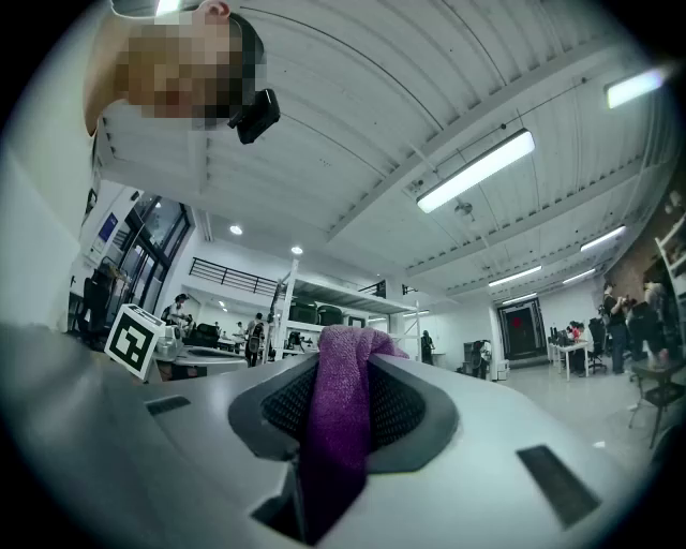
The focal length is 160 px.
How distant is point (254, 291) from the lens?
6736 mm

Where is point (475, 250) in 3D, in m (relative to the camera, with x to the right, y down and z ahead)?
(2.225, -0.414, 2.284)

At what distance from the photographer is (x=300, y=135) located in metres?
1.198

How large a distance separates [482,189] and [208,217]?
7801 mm

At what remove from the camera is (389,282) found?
10.012ft

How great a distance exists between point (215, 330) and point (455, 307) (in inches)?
257.38

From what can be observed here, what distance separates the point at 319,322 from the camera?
161.7 cm

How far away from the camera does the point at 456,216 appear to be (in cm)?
191.4

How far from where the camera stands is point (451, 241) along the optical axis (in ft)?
7.965

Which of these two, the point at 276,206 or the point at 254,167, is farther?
the point at 276,206

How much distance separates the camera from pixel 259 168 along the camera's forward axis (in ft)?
4.947

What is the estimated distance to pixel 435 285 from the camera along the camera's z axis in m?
4.098

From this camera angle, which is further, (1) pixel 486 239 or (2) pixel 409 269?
(2) pixel 409 269

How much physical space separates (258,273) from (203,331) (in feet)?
17.435

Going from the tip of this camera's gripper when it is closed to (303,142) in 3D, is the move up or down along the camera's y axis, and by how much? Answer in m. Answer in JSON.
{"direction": "up", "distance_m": 1.305}

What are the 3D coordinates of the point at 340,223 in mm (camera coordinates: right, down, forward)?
(-43, -717, 2206)

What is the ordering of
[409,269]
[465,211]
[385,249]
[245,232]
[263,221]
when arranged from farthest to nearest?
1. [245,232]
2. [409,269]
3. [385,249]
4. [263,221]
5. [465,211]

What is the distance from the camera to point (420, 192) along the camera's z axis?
5.468 feet

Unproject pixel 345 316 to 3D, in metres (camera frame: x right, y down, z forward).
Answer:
(0.026, 0.474, 1.798)

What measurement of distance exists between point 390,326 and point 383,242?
57.93 inches

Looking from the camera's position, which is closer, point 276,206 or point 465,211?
point 465,211

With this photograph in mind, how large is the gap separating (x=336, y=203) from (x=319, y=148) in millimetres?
719

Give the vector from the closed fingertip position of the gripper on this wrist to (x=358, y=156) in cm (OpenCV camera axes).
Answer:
(15.4, -121.1, 126.5)

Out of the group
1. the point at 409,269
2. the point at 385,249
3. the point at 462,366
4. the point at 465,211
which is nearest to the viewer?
the point at 465,211

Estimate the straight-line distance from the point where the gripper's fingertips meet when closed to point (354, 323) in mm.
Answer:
1778

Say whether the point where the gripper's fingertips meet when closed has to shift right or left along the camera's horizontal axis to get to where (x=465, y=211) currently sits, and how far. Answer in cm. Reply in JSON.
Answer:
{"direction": "right", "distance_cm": 123.9}

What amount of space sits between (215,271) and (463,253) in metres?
8.496
